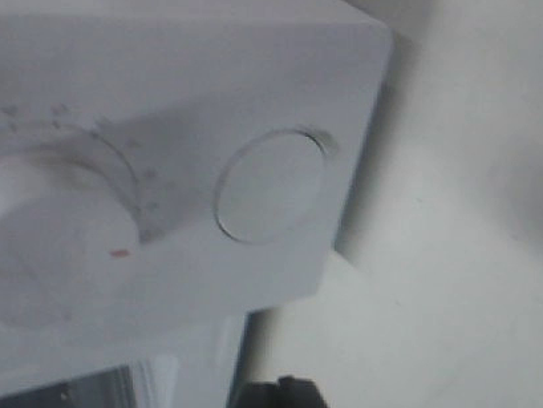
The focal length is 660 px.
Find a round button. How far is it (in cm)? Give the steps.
Position in the image: (268, 185)
Edge pixels: (219, 227), (320, 145)
Size in the image = sqrt((320 - 219)**2 + (227 - 145)**2) = 130 px
Real size ~ 3.6 cm
Depth = focal length * real size / size in the image = 660 * 3.6 / 130 = 18.3 cm
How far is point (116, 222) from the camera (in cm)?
14.1
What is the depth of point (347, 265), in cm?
23.3
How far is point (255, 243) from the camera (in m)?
0.190
